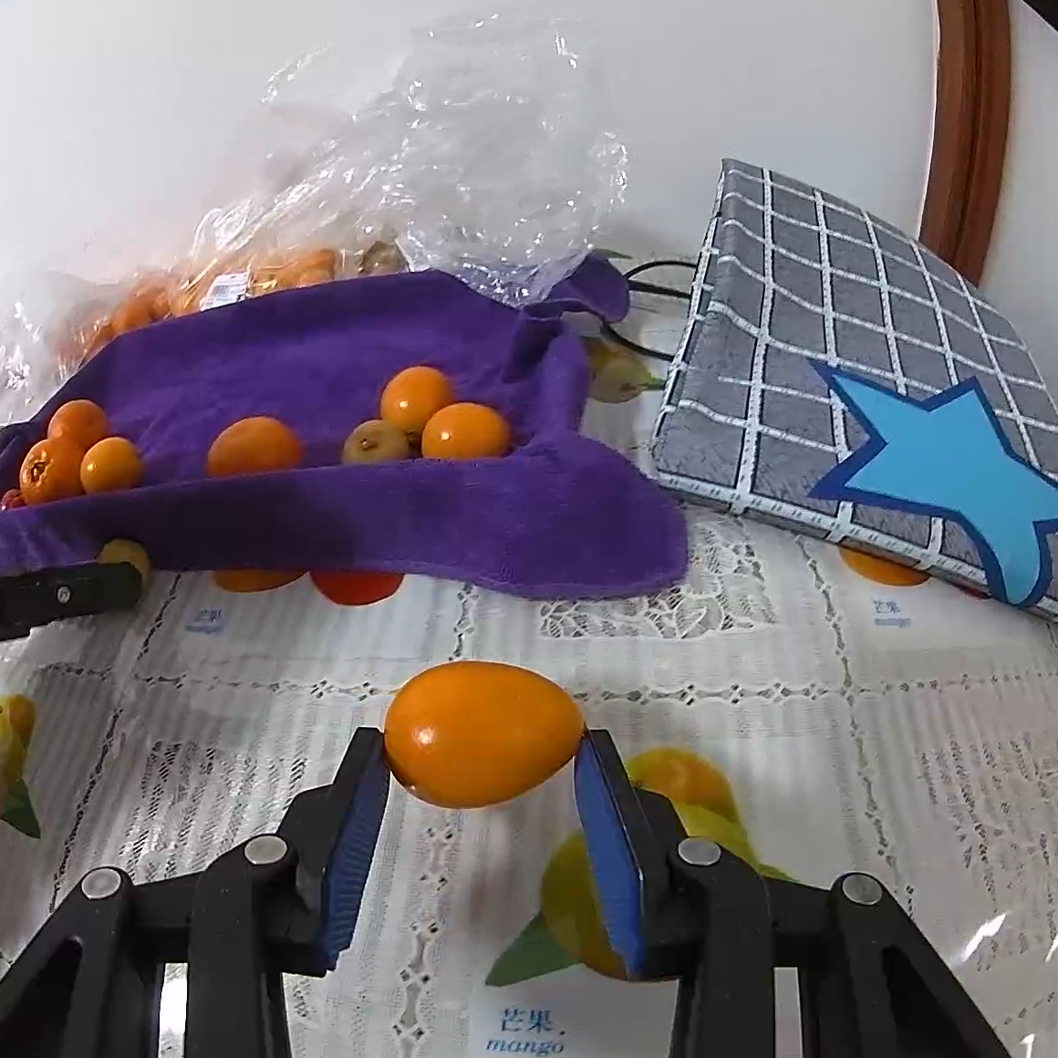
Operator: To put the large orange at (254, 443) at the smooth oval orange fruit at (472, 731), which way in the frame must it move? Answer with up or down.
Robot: down
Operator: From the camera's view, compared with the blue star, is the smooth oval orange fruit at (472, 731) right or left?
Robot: left
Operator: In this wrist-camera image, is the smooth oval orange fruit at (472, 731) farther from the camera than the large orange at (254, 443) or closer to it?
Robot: closer
